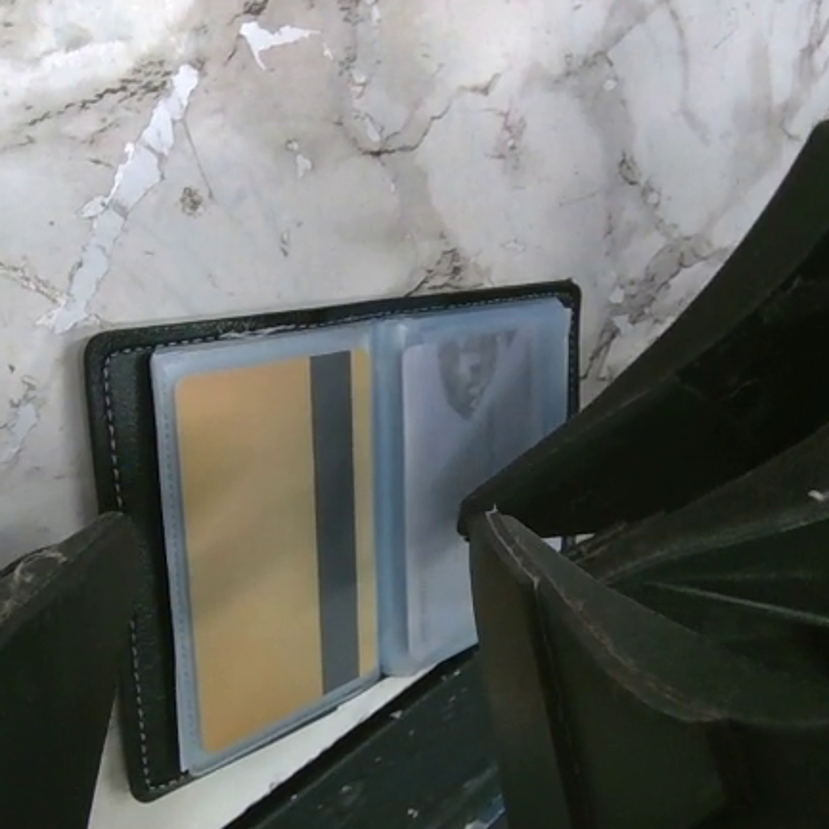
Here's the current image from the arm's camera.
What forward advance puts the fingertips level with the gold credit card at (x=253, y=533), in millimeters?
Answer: 19 mm
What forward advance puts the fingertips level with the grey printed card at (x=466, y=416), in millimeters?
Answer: 64 mm
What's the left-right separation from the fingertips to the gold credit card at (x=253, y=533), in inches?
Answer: left 0.5 in
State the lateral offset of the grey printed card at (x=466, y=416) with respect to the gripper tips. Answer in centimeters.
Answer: right 4.0 cm
